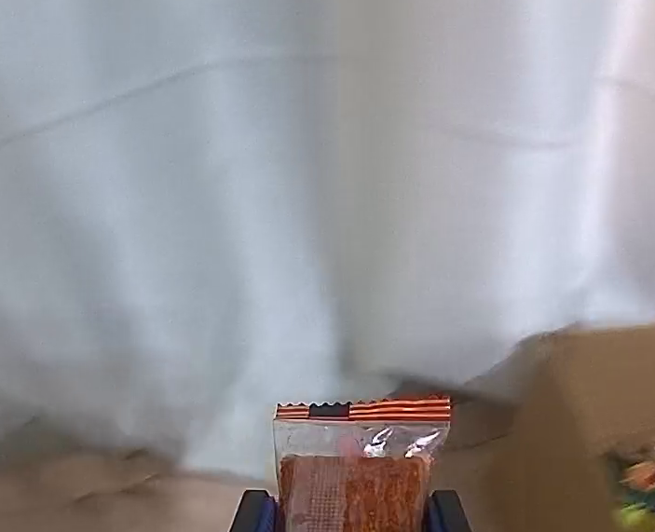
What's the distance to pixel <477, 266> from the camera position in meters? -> 0.348 metres
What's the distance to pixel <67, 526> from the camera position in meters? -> 0.358 metres
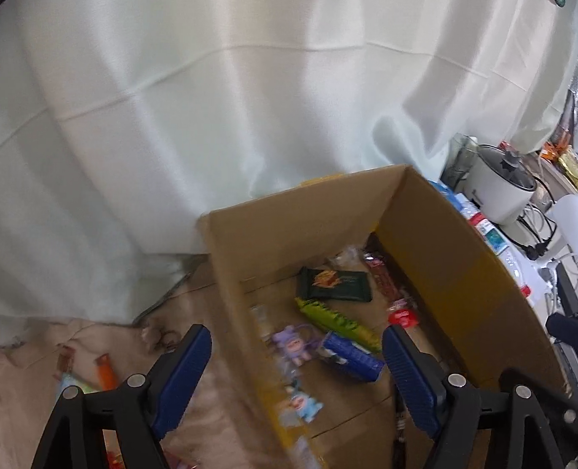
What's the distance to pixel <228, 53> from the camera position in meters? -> 0.170 metres
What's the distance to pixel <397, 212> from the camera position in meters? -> 0.291 metres
